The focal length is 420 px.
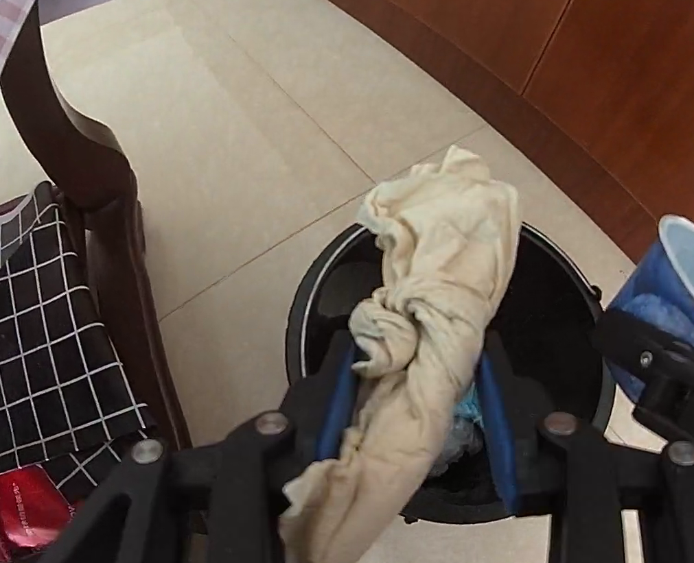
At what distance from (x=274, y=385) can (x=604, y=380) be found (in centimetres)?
35.6

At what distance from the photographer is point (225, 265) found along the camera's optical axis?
54.7 centimetres

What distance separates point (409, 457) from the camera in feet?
0.299

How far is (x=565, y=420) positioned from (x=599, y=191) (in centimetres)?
64.8

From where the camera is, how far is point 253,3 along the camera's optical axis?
83.6cm

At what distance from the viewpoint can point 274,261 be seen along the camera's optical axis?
55.5 centimetres

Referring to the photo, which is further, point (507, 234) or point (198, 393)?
point (198, 393)

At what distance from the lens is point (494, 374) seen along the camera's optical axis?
0.310 ft

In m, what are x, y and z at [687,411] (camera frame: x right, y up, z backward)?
(0.082, -0.036, -0.075)

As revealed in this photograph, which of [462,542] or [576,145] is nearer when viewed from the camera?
[462,542]

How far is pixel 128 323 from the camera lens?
397 millimetres

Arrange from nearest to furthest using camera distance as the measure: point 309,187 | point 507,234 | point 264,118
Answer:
1. point 507,234
2. point 309,187
3. point 264,118

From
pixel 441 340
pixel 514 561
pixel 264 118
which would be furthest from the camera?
pixel 264 118

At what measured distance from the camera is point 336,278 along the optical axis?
0.300 meters

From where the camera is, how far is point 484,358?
0.346 feet

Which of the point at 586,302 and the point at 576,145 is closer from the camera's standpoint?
the point at 586,302

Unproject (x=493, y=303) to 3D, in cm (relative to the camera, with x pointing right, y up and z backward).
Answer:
(4.4, -0.7, -12.1)

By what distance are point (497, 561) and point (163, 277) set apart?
554mm

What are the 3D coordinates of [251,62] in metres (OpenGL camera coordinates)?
(-0.202, 0.422, -0.733)

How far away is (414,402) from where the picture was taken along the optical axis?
0.098 metres

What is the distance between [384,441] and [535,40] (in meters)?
0.641

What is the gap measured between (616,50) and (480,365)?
1.815ft

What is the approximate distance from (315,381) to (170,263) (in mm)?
505
